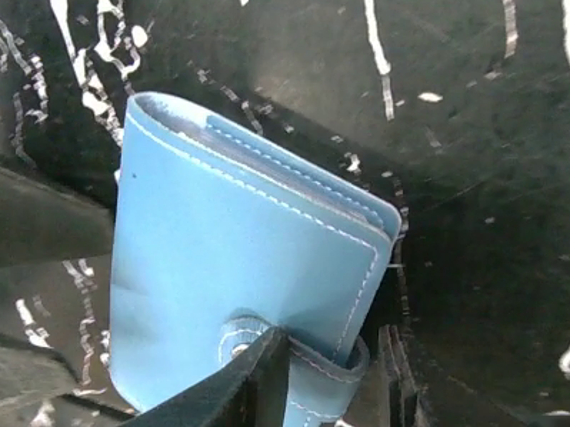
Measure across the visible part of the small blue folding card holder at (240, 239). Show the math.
Real span ~ 7.9 cm
Opposite edges: (114, 234), (367, 365)
Apparent span = sqrt((367 - 114)**2 + (365 - 234)**2) = 285 px
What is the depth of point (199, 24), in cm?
13.7
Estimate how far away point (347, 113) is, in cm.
13.2
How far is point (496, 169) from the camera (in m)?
0.12
